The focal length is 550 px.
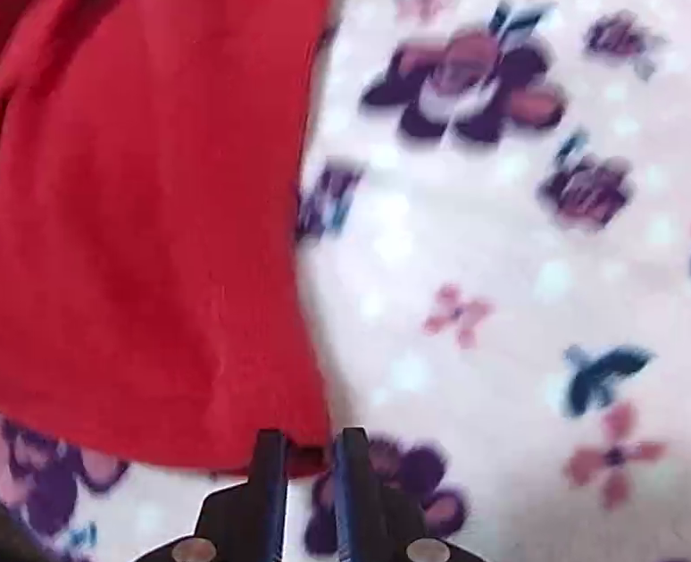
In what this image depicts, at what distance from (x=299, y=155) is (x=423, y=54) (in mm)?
72

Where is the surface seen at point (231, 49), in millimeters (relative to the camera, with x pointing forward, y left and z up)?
(235, 51, 108)

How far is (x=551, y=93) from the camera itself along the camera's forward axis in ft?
0.633

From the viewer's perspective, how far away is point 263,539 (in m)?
0.083

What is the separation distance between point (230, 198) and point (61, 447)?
0.107 meters

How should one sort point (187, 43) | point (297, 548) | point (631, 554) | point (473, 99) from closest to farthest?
point (631, 554)
point (297, 548)
point (473, 99)
point (187, 43)

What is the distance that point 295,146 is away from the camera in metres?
0.202

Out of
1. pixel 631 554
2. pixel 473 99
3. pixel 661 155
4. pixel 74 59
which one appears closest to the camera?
pixel 631 554

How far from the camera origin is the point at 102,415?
16.1 cm

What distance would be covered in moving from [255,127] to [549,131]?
0.112 m

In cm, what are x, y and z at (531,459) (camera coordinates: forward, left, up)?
(13.5, -5.0, -4.7)

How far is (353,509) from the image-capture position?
91mm

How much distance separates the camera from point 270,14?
0.800 ft

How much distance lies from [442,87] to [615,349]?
0.397 feet

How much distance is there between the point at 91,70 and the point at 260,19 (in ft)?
0.318

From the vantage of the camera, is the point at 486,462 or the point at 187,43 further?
the point at 187,43

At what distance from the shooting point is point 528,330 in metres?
0.153

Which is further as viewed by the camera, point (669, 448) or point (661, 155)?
point (661, 155)

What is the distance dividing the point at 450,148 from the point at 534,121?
34 millimetres

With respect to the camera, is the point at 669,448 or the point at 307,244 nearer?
the point at 669,448

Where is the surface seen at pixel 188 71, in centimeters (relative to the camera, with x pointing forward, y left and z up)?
(22.8, 6.9, 9.5)

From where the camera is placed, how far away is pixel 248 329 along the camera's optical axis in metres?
0.160

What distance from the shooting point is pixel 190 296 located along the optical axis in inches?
6.86
